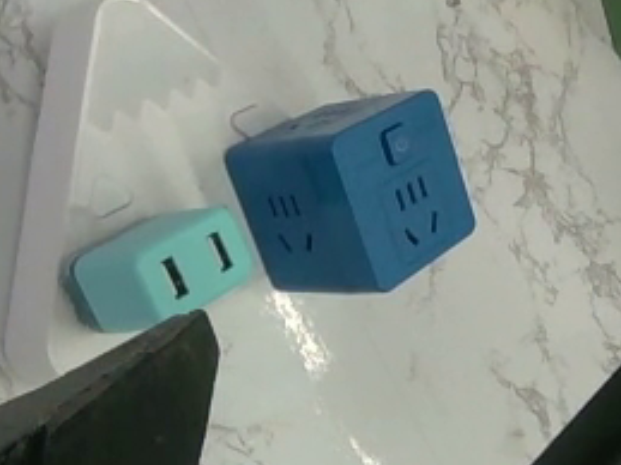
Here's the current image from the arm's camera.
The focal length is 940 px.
how far apart point (x=140, y=109) and point (x=87, y=411)
(A) 47.9 centimetres
(B) 24.0 centimetres
(B)
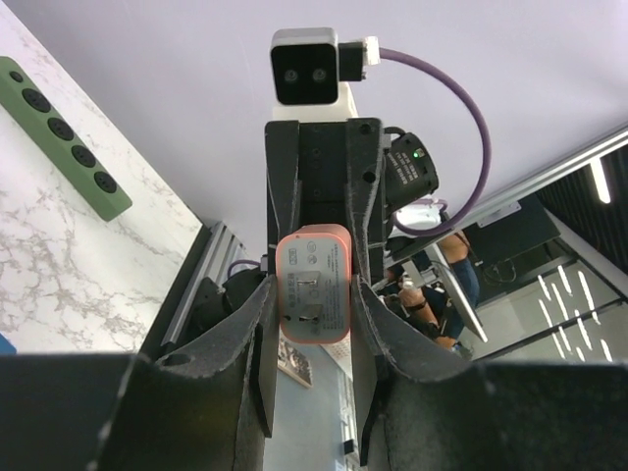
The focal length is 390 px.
how far apart point (x=60, y=251) and point (x=559, y=314)
(A) 482.1 centimetres
(B) 288.6 centimetres
(A)
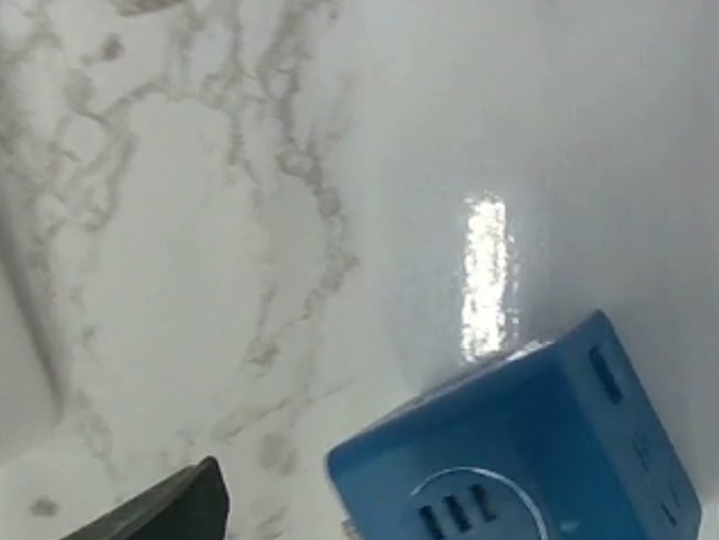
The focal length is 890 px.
how far apart point (x=142, y=146) and point (x=158, y=534)
(A) 36.0 centimetres
(B) 8.2 centimetres
(C) 17.2 centimetres
(C)
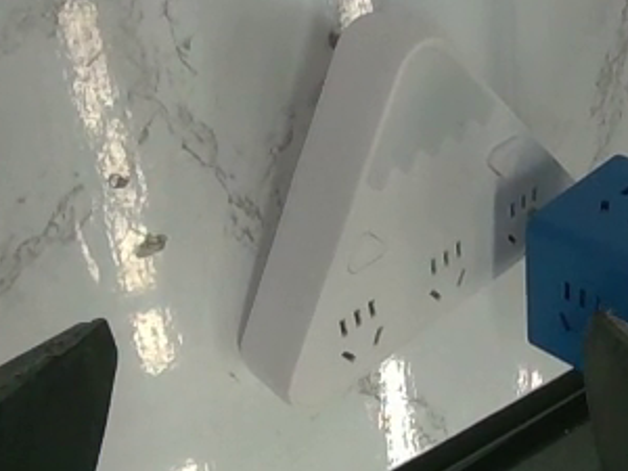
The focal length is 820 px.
how far apart point (x=160, y=105) and point (x=187, y=28)
(A) 1.2 centimetres
(B) 0.6 centimetres
(C) 2.6 centimetres
(C)
